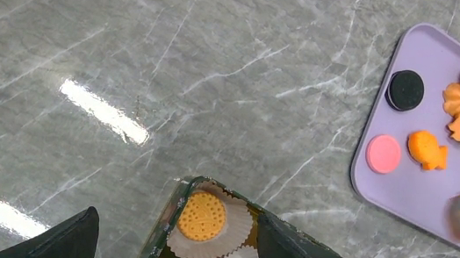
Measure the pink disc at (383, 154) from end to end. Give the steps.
Actual span ≈ 4.4 cm
Endpoints: (383, 134), (383, 173)
Apparent span = 173 − 134 = 39 px
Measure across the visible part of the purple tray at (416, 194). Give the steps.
Actual span ≈ 23.1 cm
Endpoints: (411, 28), (411, 223)
Apparent span = 223 − 28 = 195 px
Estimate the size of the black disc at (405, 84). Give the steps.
Actual span ≈ 4.5 cm
Endpoints: (405, 70), (405, 111)
Apparent span = 111 − 70 = 41 px
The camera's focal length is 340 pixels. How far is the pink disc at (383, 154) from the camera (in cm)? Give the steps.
Depth = focal length × actual span ÷ apparent span = 340 × 4.4 ÷ 39 = 38.4 cm
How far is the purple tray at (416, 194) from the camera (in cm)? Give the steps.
Depth = focal length × actual span ÷ apparent span = 340 × 23.1 ÷ 195 = 40.3 cm
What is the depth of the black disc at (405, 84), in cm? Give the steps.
Depth = focal length × actual span ÷ apparent span = 340 × 4.5 ÷ 41 = 37.3 cm
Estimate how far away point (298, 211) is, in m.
0.376
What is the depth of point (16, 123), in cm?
30.4
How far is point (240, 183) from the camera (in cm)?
35.8
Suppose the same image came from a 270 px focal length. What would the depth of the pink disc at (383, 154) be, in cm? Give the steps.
Depth = focal length × actual span ÷ apparent span = 270 × 4.4 ÷ 39 = 30.5 cm
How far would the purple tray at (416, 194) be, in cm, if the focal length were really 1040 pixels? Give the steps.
Depth = focal length × actual span ÷ apparent span = 1040 × 23.1 ÷ 195 = 123.2 cm
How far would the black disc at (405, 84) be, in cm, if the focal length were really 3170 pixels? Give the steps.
Depth = focal length × actual span ÷ apparent span = 3170 × 4.5 ÷ 41 = 347.9 cm
